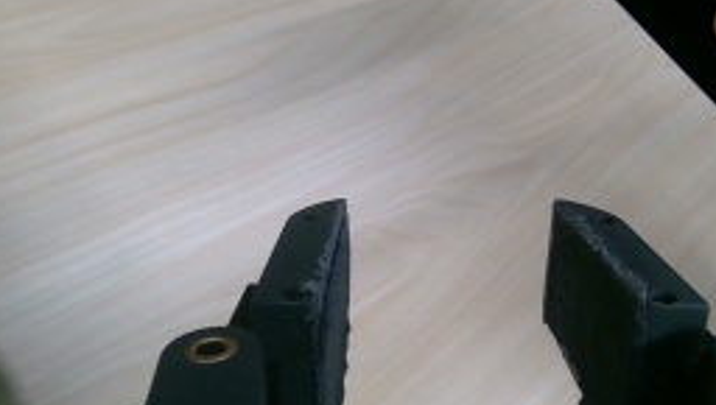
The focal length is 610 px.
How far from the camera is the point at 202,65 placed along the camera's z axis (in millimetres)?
326

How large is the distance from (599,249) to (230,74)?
278 millimetres

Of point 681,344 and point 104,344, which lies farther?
point 104,344

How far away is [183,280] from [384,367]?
9.7 centimetres

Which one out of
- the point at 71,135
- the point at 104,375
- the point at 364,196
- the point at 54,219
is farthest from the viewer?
the point at 364,196

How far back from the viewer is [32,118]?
0.927ft

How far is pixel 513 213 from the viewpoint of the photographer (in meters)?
0.35

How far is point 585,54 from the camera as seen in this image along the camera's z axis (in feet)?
1.46

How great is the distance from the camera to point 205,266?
0.27m

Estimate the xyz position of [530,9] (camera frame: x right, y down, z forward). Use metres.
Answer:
(0.130, -0.145, 0.450)

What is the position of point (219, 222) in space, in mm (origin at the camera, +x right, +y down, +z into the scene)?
(-63, 9, 284)

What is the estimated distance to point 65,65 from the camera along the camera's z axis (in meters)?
0.30

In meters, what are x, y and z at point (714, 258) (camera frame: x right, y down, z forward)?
(0.235, 0.037, 0.383)

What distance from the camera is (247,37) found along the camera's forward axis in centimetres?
34.6

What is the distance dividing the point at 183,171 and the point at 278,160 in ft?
0.15

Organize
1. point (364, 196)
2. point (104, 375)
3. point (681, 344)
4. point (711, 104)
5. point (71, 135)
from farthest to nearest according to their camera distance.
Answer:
point (711, 104), point (364, 196), point (71, 135), point (104, 375), point (681, 344)

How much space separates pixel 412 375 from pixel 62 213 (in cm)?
16.8

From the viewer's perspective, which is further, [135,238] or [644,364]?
[135,238]

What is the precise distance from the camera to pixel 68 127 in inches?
11.25

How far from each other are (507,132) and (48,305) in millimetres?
266

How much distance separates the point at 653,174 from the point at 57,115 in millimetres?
361

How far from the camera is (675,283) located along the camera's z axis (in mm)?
72

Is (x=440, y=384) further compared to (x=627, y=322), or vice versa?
(x=440, y=384)
